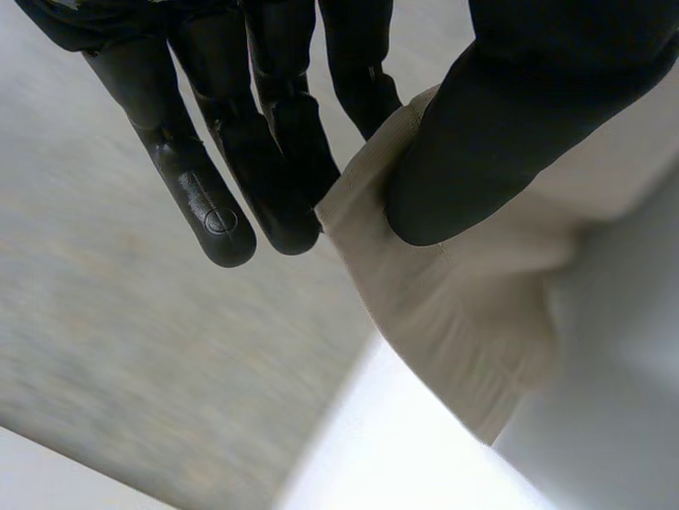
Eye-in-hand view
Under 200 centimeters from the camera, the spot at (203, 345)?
Yes.
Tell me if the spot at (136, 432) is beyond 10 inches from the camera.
Yes.
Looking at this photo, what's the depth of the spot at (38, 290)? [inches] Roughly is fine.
24
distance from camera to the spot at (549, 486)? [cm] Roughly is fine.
26
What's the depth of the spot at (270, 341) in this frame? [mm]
671
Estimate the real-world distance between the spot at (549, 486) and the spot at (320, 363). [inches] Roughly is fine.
18
